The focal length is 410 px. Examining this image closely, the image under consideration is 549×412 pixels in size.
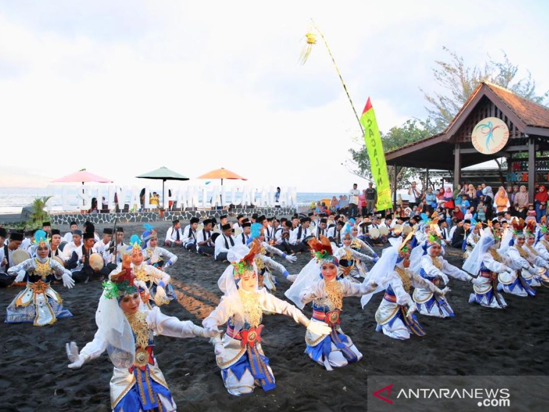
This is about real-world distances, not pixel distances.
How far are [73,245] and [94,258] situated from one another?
12.1ft

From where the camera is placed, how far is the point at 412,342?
20.1ft

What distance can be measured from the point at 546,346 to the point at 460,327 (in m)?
1.21

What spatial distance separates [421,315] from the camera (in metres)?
7.42

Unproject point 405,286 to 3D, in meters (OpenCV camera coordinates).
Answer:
(2.07, 1.28, 6.54)

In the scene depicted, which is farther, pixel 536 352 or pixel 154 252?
pixel 154 252

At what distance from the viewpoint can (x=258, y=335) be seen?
4831 millimetres

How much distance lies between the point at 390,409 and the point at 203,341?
2931 millimetres

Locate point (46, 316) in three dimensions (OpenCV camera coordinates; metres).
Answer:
(-3.81, 1.84, 6.86)

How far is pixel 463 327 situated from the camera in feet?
22.5

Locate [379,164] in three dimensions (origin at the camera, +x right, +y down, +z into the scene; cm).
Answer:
(232, -92, 916)

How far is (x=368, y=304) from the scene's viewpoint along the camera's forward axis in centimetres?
817

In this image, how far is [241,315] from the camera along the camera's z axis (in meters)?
4.71

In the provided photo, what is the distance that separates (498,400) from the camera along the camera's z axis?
4.51 meters

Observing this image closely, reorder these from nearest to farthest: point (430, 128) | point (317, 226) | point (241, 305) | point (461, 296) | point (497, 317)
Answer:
point (241, 305) → point (497, 317) → point (461, 296) → point (317, 226) → point (430, 128)

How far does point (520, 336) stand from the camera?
6.45m

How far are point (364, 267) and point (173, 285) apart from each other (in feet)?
16.8

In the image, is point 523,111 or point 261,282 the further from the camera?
point 523,111

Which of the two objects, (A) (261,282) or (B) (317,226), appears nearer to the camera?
(A) (261,282)

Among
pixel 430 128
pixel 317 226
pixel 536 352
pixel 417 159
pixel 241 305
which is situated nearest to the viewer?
pixel 241 305

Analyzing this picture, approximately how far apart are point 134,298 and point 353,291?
9.57 ft

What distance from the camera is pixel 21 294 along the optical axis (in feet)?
22.8

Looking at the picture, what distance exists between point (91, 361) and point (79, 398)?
0.98 meters
